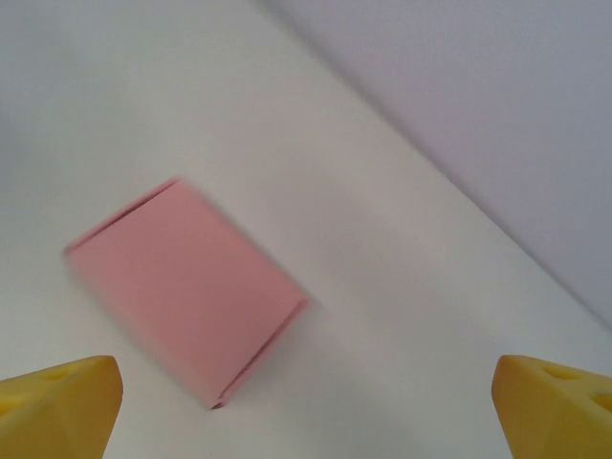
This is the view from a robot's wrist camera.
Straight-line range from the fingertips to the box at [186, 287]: 0.196m.
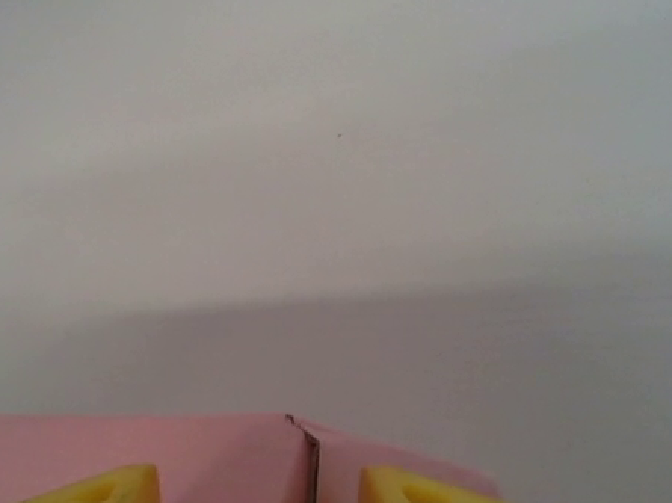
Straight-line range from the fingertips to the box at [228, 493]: 0.007m.
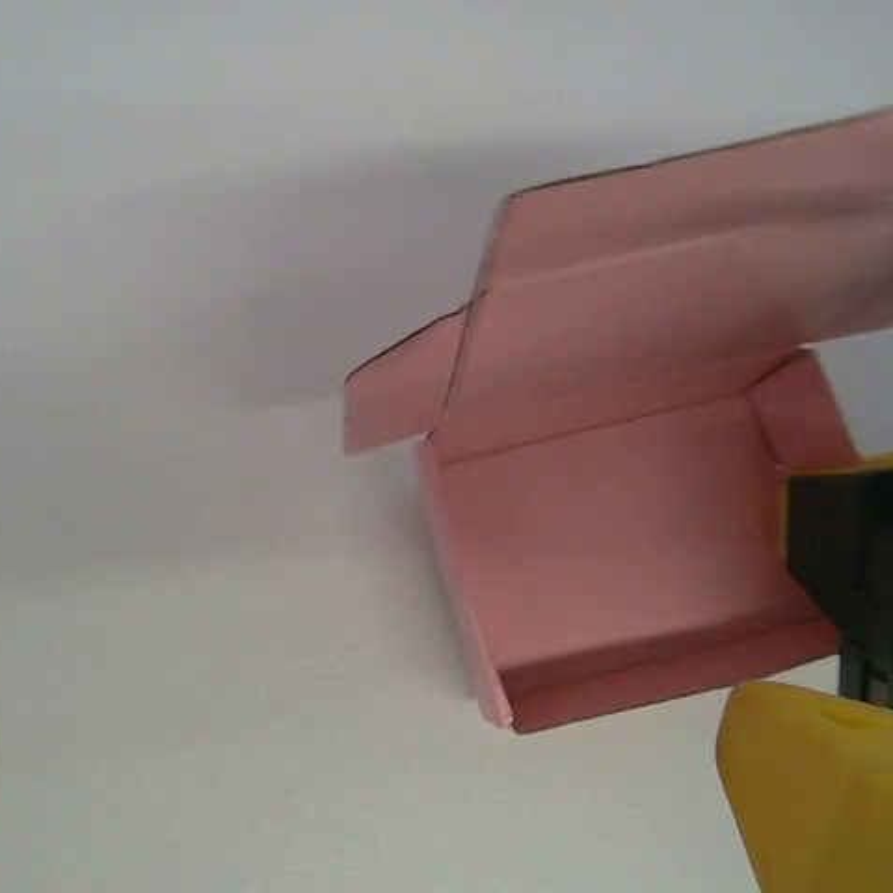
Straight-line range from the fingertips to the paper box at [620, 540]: 0.236m.
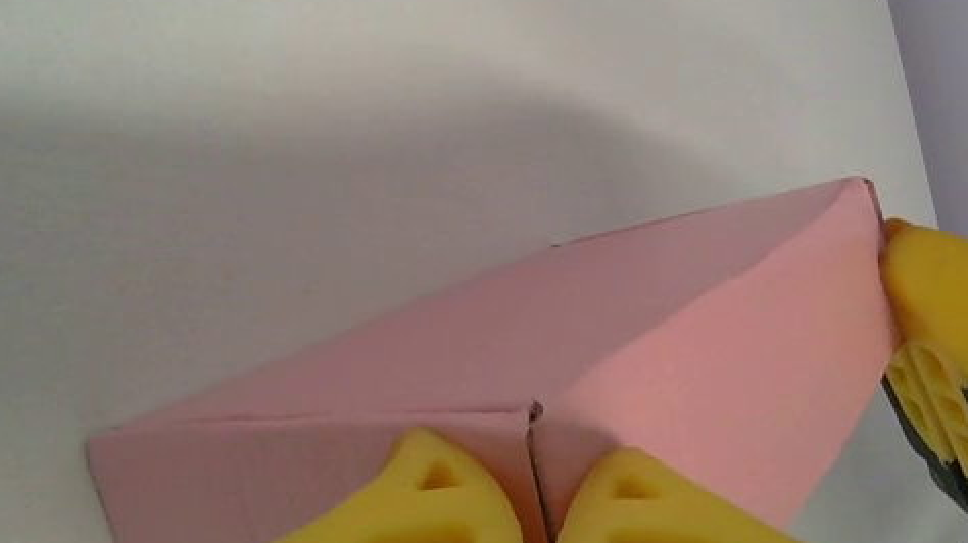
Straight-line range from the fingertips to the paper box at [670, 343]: 0.025m.
